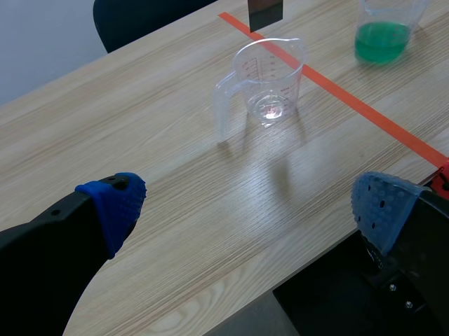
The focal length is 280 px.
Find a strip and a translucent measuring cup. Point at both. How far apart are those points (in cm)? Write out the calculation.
Strip: at (403, 136), depth: about 34.3 cm
Translucent measuring cup: at (267, 82), depth: about 32.5 cm
Difference in the image plane: about 18.4 cm
Depth difference = 34.3 - 32.5 = 1.8 cm
Straight-line distance = sqrt(difference in the image plane^2 + depth difference^2) = sqrt(18.4^2 + 1.8^2) = 18.5 cm
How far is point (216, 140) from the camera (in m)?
0.400
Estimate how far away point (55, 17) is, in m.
0.819
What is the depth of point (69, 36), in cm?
86.8
